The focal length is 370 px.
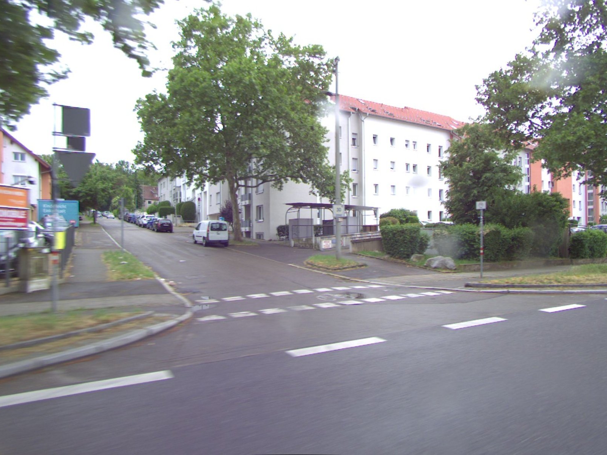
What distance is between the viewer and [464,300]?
875 centimetres

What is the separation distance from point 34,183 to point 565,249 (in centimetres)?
5105

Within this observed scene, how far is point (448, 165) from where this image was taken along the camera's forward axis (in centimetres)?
2519

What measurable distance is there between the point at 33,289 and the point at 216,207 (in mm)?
39112

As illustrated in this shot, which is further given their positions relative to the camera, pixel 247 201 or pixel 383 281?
pixel 247 201

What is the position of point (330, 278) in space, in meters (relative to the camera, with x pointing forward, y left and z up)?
(13.83, -0.98, -1.82)

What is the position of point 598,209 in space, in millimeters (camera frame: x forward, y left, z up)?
(68223, -53192, 3108)

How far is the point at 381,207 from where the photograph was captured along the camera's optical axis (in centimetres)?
4260

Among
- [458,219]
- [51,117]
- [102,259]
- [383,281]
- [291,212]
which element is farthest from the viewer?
[291,212]

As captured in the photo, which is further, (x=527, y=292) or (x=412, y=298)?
(x=527, y=292)

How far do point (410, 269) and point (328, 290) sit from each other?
665 centimetres

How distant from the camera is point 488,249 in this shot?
1872 centimetres

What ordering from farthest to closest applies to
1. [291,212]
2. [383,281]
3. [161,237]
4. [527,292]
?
[291,212]
[161,237]
[383,281]
[527,292]

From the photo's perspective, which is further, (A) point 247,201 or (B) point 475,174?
(A) point 247,201

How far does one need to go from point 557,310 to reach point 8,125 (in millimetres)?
11477

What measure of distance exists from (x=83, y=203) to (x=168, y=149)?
40162 mm

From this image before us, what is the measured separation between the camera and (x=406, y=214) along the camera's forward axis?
35.5 meters

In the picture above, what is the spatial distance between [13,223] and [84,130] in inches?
204

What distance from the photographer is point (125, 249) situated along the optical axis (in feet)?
67.4

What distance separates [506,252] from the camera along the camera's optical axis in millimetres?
20069

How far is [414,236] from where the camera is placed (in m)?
18.8

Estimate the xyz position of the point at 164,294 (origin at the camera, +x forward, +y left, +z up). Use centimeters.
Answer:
(978, 367, -171)

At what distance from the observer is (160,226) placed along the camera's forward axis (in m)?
40.5
